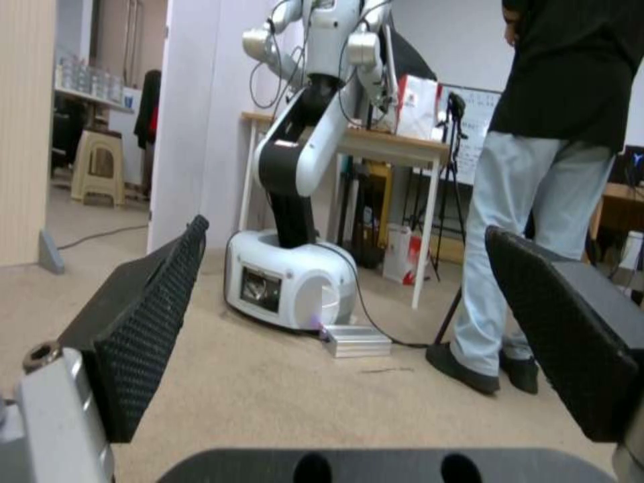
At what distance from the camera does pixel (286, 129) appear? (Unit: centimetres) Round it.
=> Close to 126 centimetres.
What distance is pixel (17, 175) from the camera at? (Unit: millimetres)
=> It's roughly 1202 millimetres from the lens.
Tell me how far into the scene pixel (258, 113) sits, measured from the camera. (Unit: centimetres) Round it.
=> Somewhere near 217 centimetres.
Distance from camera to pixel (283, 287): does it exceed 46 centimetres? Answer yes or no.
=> Yes
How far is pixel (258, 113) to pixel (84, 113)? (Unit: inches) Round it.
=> Straight line: 94 inches.
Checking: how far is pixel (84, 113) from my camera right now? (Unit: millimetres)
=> Maybe 3364 millimetres.
